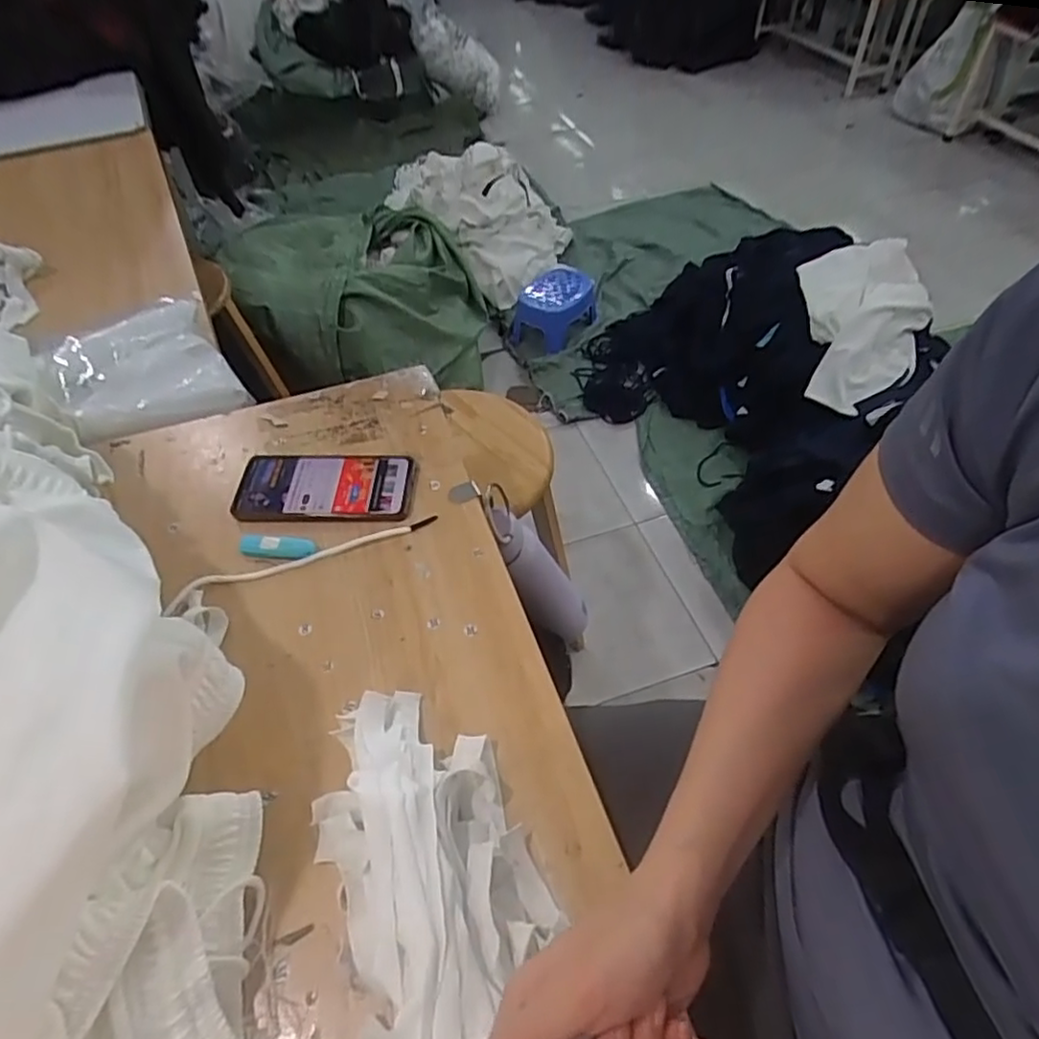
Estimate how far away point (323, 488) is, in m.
0.631
